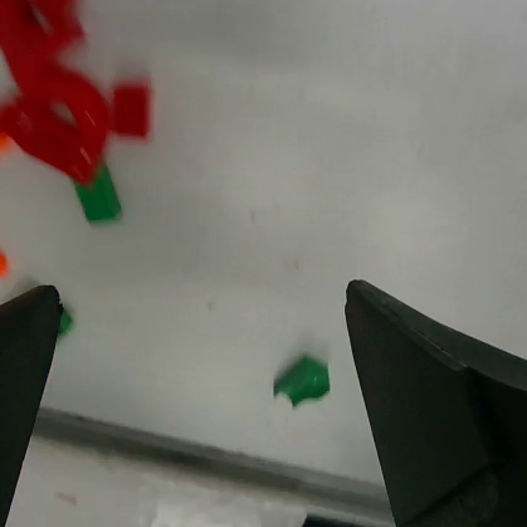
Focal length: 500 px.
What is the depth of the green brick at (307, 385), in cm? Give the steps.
Actual size ≈ 2.9 cm
Endpoints: (287, 365), (319, 398)
Size in pixels = √((319 − 287)² + (398 − 365)²) = 46 px
Distance = focal length × actual size / size in pixels = 500 × 2.9 / 46 = 31.5 cm
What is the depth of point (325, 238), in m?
0.255
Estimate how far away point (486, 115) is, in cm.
22.0
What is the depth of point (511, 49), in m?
0.208
